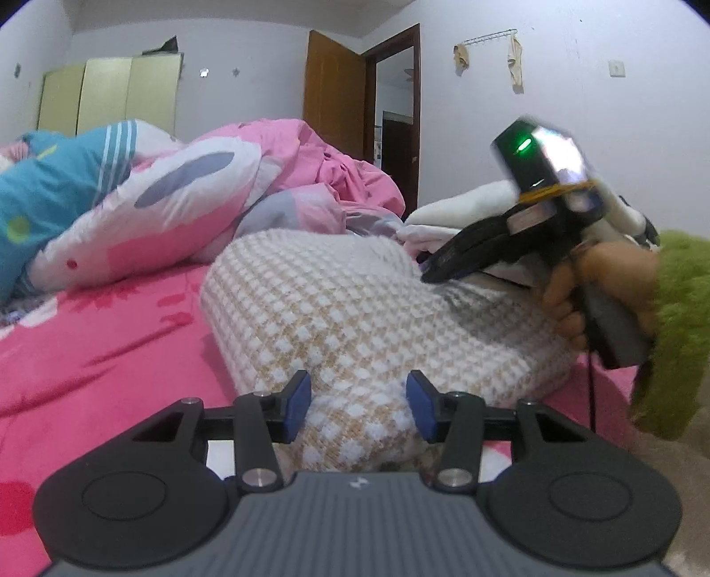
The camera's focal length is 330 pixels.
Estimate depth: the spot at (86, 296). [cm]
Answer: 41.6cm.
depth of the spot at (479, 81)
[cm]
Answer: 147.4cm.
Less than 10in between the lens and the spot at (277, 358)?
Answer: Yes.
